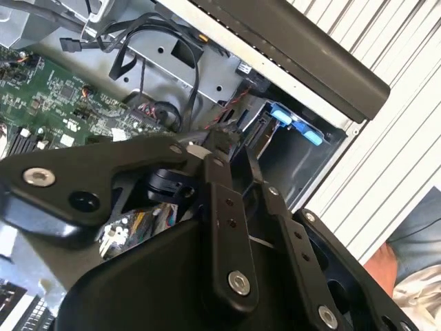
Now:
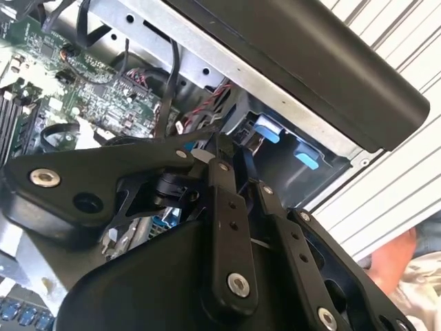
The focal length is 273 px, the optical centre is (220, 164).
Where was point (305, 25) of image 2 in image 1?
[304, 32]
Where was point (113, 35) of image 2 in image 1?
[126, 78]
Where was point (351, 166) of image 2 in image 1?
[347, 136]
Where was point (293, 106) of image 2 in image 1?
[301, 89]
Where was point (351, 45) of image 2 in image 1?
[334, 46]
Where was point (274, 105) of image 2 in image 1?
[288, 89]
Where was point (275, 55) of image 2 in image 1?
[288, 52]
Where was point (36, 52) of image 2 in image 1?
[56, 94]
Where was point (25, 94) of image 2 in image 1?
[39, 132]
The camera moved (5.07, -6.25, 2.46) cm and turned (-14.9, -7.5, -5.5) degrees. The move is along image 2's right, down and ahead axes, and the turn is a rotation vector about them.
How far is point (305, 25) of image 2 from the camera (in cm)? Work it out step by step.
Match in image 1: (304, 32)
Lens distortion: small
Without the rotation = (304, 32) rotated by (14.9, 7.5, 5.5) degrees = (386, -70)
Disparity in y = -70 - 25 = -95 px
Pixels from centre = -70 - 164 = -234 px
Depth = (focal length * move down - pixels from centre * move ahead) / disparity = (273 * (-6.25) - (-234) * 2.46) / (-95) = (-1706.25 - (-575.64)) / (-95) = -1130.61 / (-95) = 11.9 cm
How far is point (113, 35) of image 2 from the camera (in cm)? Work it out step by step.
Match in image 1: (126, 78)
Lens distortion: small
Without the rotation = (126, 78) rotated by (14.9, 7.5, 5.5) degrees = (168, -12)
Disparity in x = 168 - 113 = 55 px
Pixels from centre = 168 - 220 = -52 px
Depth = (focal length * move right - pixels from centre * move ahead) / disparity = (273 * 5.07 - (-52) * 2.46) / 55 = (1384.11 - (-127.92)) / 55 = 1512.03 / 55 = 27.5 cm
